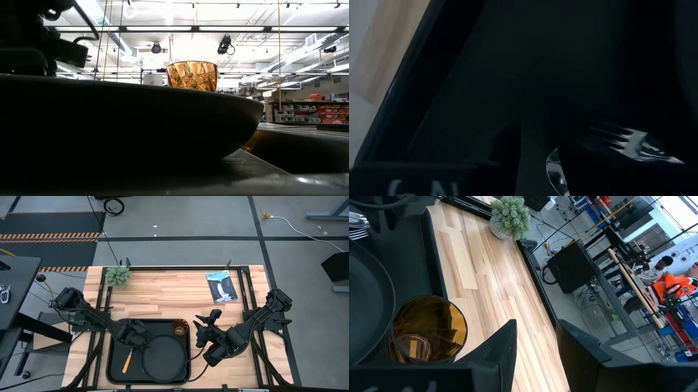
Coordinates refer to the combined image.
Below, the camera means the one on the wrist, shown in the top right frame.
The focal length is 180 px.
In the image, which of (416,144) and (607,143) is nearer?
(607,143)

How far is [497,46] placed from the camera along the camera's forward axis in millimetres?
128

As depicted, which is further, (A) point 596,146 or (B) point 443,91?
(B) point 443,91

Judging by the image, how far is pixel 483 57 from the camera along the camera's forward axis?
131 millimetres

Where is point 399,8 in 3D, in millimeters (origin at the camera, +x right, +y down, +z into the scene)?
(-96, -70, 135)

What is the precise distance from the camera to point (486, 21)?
12.6 centimetres

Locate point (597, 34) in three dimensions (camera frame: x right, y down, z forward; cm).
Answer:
(4.9, -4.4, 11.8)

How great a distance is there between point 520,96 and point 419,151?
104 mm

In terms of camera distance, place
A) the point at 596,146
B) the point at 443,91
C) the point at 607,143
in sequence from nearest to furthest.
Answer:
the point at 596,146 → the point at 607,143 → the point at 443,91

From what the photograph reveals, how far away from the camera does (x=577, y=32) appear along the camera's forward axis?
0.399 ft

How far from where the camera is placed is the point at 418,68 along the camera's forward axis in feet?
0.42

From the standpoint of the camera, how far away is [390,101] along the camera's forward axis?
12.9cm

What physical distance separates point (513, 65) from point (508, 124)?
46 mm

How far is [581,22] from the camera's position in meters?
0.12

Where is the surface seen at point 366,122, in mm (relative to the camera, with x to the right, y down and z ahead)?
(-138, 20, 152)

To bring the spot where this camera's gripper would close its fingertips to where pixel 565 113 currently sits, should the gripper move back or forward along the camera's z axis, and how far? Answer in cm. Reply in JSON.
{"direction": "forward", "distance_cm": 2.4}

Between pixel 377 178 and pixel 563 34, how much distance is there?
0.12 meters

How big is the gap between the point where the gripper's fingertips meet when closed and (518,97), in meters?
0.04

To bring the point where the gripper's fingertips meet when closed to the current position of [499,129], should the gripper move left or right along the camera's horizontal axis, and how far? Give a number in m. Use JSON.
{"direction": "left", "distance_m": 0.030}

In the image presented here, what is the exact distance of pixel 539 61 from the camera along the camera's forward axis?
0.13 meters

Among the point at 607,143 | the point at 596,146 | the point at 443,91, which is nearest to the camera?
the point at 596,146

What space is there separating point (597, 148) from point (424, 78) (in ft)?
0.42

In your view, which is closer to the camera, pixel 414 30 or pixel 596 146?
pixel 596 146

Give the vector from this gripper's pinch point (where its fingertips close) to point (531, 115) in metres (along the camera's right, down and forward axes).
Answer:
(-0.004, -0.007, 0.027)

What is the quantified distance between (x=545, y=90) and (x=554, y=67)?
0.02m

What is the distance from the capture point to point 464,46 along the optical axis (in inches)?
5.16

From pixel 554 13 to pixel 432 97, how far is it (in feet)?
0.38
